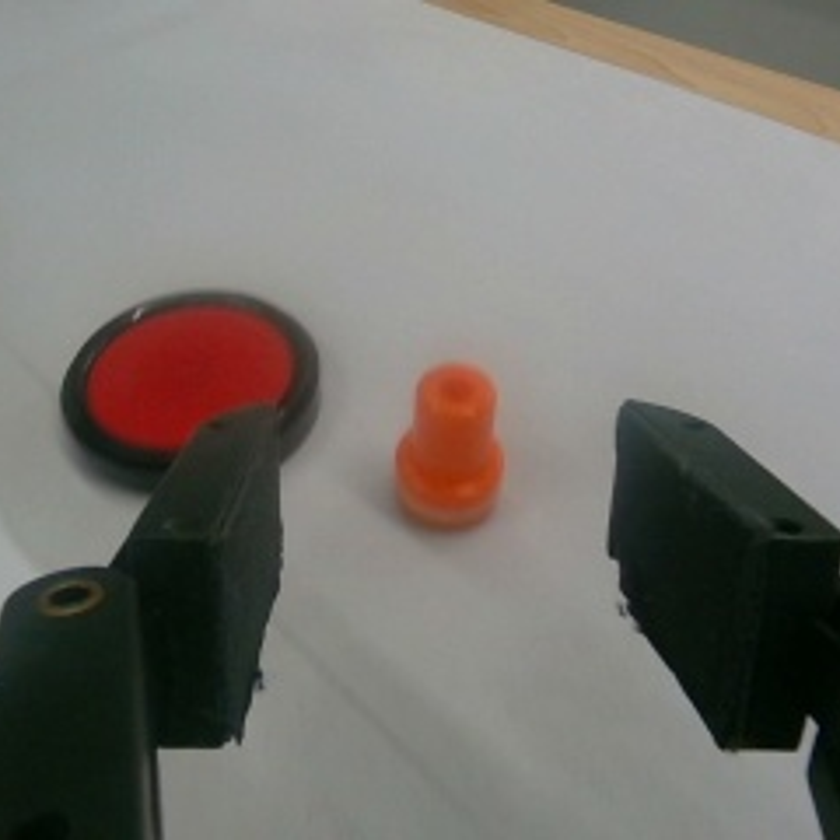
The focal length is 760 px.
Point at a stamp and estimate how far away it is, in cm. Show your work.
Location: (446, 442)
Edge pixels: (397, 448), (502, 448)
Span in pixels = 502 − 397 = 105 px
Actual span ≈ 2.5 cm
Depth = focal length × actual span ÷ span in pixels = 760 × 2.5 ÷ 105 = 18.1 cm
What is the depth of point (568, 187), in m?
0.290
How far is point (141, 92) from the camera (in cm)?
35.0
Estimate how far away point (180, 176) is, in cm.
30.0
